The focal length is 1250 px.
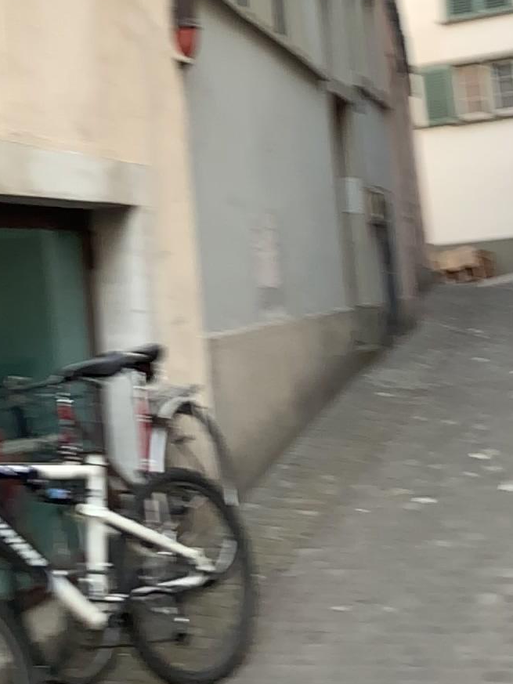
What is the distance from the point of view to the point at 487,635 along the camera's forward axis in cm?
412

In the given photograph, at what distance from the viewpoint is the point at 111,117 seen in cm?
483

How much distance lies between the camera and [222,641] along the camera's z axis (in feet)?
13.3

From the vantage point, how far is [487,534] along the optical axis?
5.18m

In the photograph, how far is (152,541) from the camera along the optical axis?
150 inches
